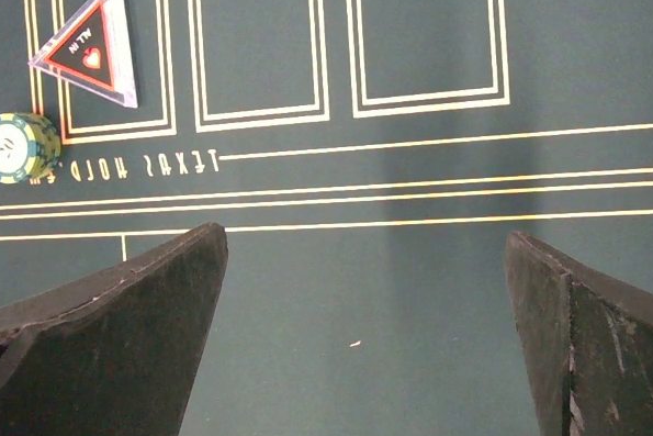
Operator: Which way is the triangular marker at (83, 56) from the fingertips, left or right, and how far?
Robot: Left by 164 mm
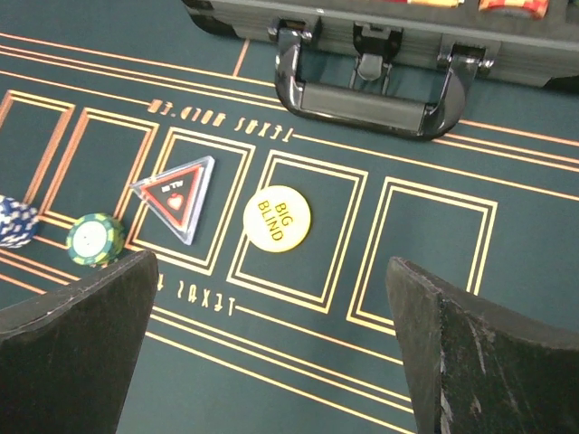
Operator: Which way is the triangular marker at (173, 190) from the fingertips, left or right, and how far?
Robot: Left by 83 mm
